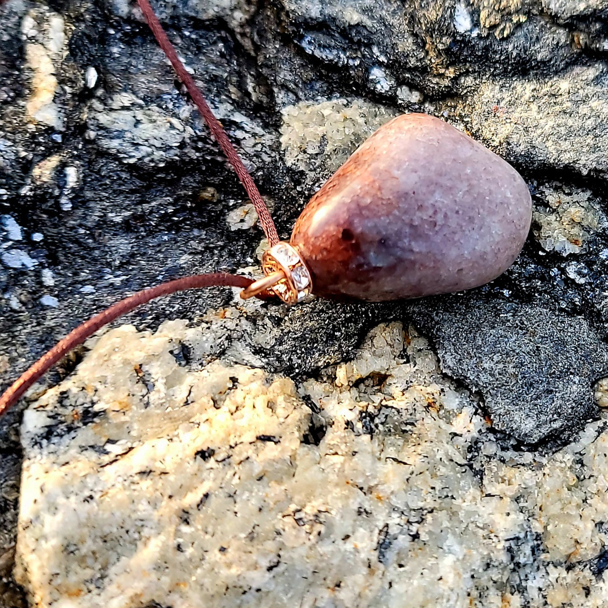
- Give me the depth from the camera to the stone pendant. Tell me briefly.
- Its depth is about 9.8 centimeters.
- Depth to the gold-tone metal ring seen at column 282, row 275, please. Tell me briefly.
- Depth: 10.0 centimeters.
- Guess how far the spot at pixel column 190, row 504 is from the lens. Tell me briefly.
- 9.3 centimeters, roughly.
